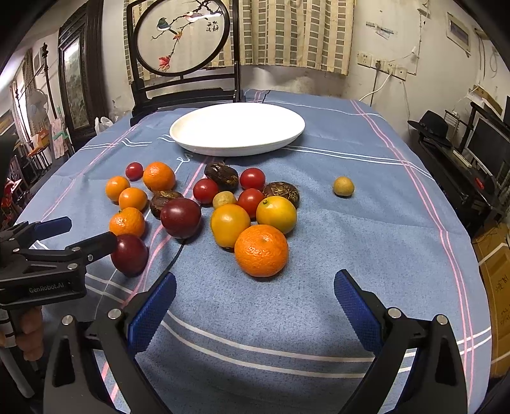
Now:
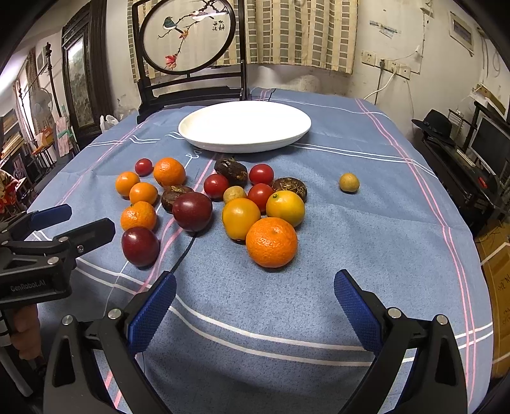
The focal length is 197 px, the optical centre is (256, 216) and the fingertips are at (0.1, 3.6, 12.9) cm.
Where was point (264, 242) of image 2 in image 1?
[252, 252]
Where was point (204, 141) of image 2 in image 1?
[195, 144]
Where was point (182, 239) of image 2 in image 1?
[170, 247]
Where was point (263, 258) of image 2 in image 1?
[252, 268]
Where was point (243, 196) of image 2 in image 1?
[233, 202]
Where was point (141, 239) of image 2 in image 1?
[129, 247]
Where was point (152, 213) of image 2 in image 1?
[140, 219]
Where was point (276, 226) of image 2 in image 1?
[265, 234]
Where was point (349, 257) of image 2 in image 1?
[343, 265]
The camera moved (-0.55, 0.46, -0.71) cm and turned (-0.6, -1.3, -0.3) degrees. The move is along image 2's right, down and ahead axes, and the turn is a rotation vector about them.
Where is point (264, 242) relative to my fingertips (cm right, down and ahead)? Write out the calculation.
In image 1: (252, 252)
Lens distortion: small
With the camera's turn undone = (252, 252) rotated by (0.6, 1.3, 0.3) degrees = (256, 250)
Shift in x = 256 - 264 = -8 px, too small to triangulate
Depth: about 15.4 cm
Right of the camera = (x - centre x) * depth / focal length = (264 - 256) * 15.4 / 197 = 0.6 cm
Down from the camera = (y - centre y) * depth / focal length = (242 - 216) * 15.4 / 197 = 2.0 cm
Offset = (right, down, depth) - fingertips = (0.6, 2.0, 15.4) - (0.1, 3.6, 12.9) = (0.5, -1.6, 2.5) cm
Between the fingers? no
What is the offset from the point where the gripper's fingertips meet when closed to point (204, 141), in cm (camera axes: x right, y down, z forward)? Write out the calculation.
In image 1: (195, 144)
Lens distortion: small
With the camera's turn undone = (195, 144) rotated by (0.6, 1.3, 0.3) degrees = (200, 142)
Shift in x = 200 - 204 = -4 px, too small to triangulate
Depth: about 26.7 cm
Right of the camera: about -7.5 cm
Down from the camera: about -11.0 cm
Offset = (right, down, depth) - fingertips = (-7.5, -11.0, 26.7) - (0.1, 3.6, 12.9) = (-7.6, -14.6, 13.8) cm
Between the fingers? no
